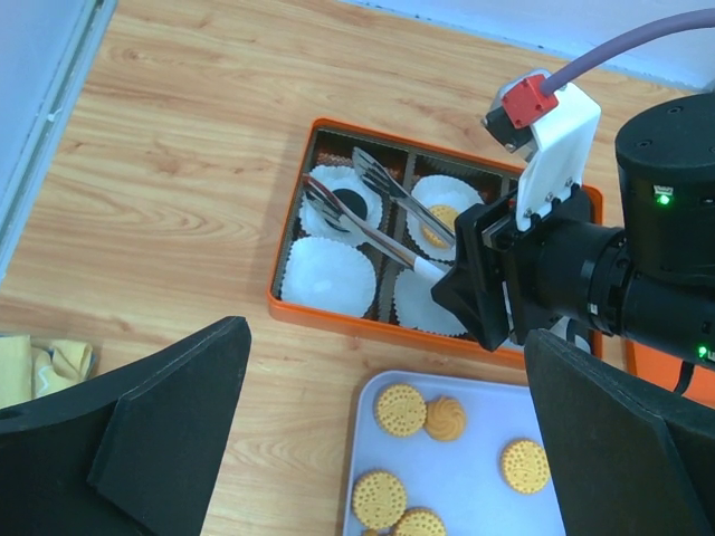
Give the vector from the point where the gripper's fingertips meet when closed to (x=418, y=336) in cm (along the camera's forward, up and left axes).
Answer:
(28.5, -4.2, -4.7)

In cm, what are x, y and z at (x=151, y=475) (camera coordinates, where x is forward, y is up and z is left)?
(9.3, -3.9, 3.9)

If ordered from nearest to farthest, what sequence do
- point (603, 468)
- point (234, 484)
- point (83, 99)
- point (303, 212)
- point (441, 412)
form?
1. point (603, 468)
2. point (234, 484)
3. point (441, 412)
4. point (303, 212)
5. point (83, 99)

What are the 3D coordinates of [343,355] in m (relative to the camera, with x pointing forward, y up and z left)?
(0.467, -0.085, 0.013)

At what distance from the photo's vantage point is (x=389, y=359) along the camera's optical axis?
0.471 meters

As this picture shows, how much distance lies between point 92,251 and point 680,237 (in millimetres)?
474

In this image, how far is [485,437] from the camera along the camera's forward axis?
0.454 metres

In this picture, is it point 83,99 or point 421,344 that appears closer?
point 421,344

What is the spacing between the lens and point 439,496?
431 millimetres

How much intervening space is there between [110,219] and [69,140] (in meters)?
0.099

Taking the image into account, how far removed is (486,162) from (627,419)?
0.449 metres

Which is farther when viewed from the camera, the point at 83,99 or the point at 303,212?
the point at 83,99

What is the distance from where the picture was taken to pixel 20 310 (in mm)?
443

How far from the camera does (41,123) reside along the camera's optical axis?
53.7 centimetres

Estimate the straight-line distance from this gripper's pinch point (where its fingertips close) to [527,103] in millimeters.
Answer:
152

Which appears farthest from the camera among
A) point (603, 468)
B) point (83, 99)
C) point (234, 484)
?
point (83, 99)

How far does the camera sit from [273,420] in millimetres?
439

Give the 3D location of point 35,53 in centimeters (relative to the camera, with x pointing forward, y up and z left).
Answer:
(51.8, 22.3, 33.3)

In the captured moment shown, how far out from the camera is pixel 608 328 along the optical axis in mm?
242

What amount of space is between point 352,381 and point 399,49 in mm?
409

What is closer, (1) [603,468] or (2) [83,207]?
(1) [603,468]

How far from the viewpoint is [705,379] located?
0.505 metres

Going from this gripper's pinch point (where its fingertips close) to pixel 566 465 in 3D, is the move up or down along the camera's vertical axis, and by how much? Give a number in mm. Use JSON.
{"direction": "down", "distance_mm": 27}

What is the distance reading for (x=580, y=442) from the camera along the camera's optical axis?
0.335ft

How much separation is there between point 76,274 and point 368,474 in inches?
12.77

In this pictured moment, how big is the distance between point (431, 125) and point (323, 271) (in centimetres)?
22.9

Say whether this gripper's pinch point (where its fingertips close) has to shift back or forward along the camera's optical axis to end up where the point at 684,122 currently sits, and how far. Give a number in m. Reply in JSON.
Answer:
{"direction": "forward", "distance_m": 0.032}
